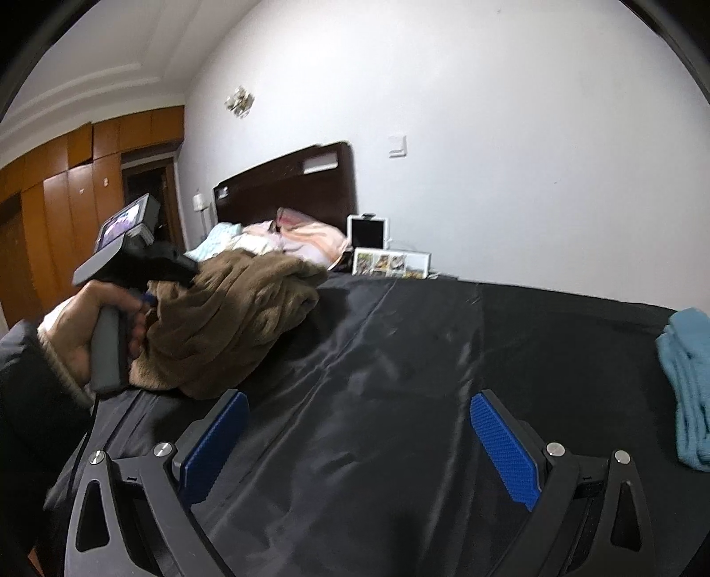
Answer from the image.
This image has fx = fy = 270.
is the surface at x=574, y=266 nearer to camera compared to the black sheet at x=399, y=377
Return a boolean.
false
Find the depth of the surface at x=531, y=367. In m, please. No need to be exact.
approx. 0.25 metres
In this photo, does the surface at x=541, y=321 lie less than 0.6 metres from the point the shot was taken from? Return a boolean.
true
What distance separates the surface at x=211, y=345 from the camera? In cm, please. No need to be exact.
approx. 26 centimetres
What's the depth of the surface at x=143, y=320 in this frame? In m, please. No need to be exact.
approx. 0.21 metres
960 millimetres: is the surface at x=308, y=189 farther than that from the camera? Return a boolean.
true
